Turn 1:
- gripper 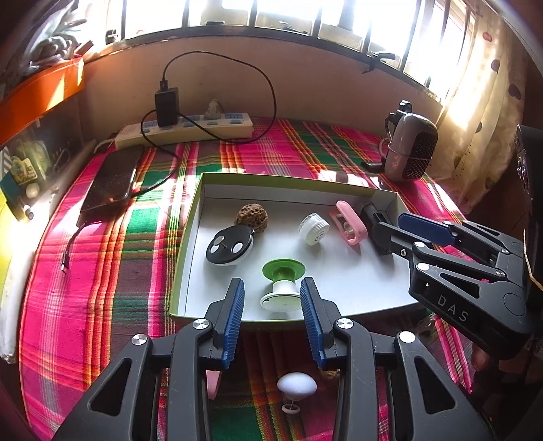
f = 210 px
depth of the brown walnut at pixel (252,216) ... 18.1 centimetres.
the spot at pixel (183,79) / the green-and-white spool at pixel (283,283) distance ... 43.7 centimetres.
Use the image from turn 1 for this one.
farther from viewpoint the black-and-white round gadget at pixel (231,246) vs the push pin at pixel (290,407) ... The black-and-white round gadget.
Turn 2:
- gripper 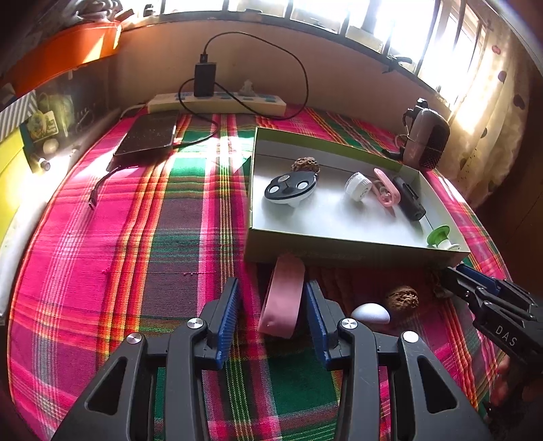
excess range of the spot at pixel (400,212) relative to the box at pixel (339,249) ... 9.1 centimetres.
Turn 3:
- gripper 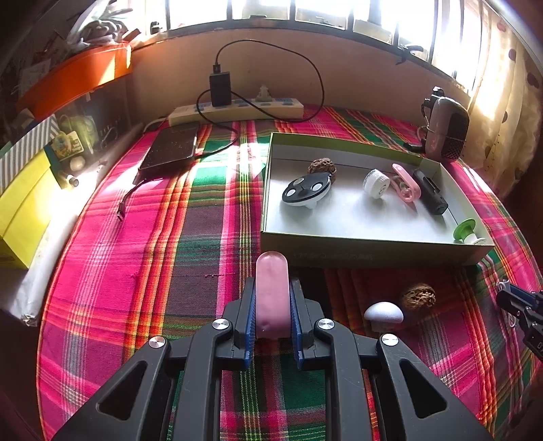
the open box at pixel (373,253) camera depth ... 13.0 centimetres.
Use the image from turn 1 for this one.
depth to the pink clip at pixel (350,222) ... 20.1 centimetres.
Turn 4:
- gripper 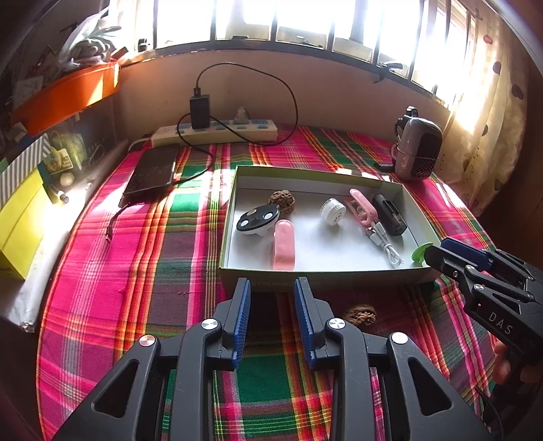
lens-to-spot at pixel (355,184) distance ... 26.5 centimetres.
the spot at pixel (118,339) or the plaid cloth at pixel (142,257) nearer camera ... The spot at pixel (118,339).
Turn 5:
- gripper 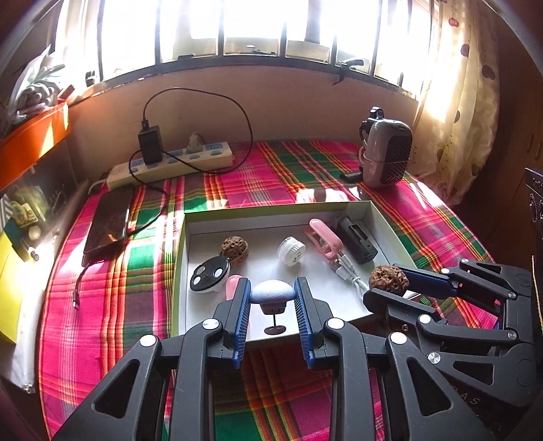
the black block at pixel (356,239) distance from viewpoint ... 22.9 centimetres.
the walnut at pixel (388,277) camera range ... 12.3 centimetres.
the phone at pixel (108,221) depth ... 23.9 centimetres.
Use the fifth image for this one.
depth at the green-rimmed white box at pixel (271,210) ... 24.4 centimetres.
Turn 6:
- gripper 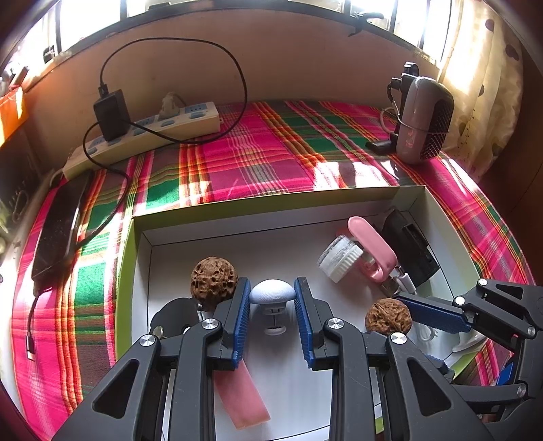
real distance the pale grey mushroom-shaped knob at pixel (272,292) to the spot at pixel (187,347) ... 5.3 centimetres.
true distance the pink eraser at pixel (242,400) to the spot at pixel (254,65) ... 43.1 centimetres.
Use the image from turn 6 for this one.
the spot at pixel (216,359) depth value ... 6.5 centimetres.
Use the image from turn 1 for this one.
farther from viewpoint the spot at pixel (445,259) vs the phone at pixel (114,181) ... The phone at pixel (114,181).
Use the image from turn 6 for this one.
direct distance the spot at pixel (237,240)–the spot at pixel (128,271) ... 7.9 centimetres.
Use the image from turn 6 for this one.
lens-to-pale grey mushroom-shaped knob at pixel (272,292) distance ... 10.6 centimetres.
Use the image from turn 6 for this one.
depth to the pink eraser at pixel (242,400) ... 7.1 centimetres.
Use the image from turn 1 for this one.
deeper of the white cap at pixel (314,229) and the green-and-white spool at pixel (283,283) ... The white cap.
